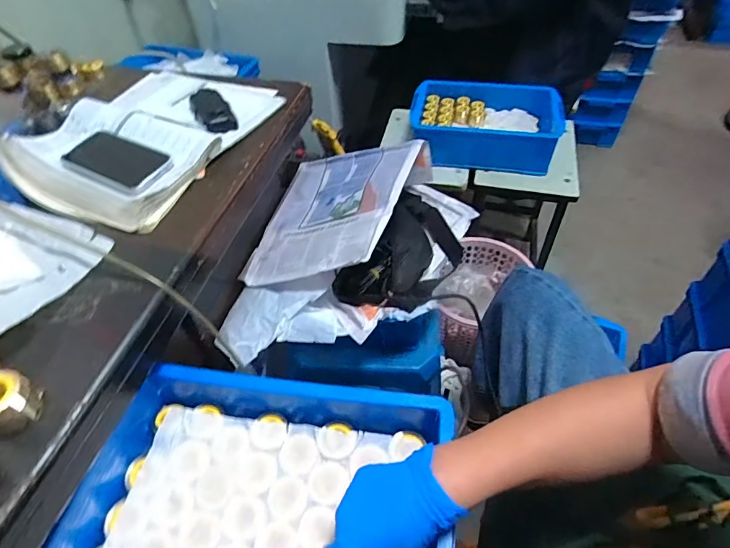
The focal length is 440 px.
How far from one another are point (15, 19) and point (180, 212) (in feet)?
3.185

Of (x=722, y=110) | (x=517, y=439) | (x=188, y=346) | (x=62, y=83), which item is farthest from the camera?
(x=722, y=110)

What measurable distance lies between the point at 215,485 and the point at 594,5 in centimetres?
143.5

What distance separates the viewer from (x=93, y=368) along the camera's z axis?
410 mm

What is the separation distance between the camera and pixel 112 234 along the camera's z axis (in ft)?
1.663

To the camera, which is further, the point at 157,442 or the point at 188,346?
the point at 188,346

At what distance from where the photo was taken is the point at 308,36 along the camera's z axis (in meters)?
1.219

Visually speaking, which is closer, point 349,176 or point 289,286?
point 289,286

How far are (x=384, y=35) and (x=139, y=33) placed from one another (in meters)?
0.770

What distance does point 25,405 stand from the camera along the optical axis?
14.16 inches

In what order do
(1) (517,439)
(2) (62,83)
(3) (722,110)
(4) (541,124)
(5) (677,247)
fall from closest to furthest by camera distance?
(1) (517,439), (2) (62,83), (4) (541,124), (5) (677,247), (3) (722,110)

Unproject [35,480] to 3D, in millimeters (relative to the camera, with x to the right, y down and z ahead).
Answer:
(-253, 158, 334)

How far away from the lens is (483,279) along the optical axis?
115.8 cm

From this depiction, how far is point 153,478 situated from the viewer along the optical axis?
442 millimetres

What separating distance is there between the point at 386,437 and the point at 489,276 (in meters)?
0.792

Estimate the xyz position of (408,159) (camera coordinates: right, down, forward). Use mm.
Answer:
(75, -196, 745)

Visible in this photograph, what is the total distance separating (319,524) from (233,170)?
0.435 metres

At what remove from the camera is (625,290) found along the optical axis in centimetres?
133.0

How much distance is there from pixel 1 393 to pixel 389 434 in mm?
343

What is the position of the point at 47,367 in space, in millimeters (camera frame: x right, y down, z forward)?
(-291, 86, 400)

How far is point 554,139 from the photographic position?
0.954m

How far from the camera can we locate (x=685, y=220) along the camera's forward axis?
4.956 feet

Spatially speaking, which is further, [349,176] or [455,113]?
[455,113]
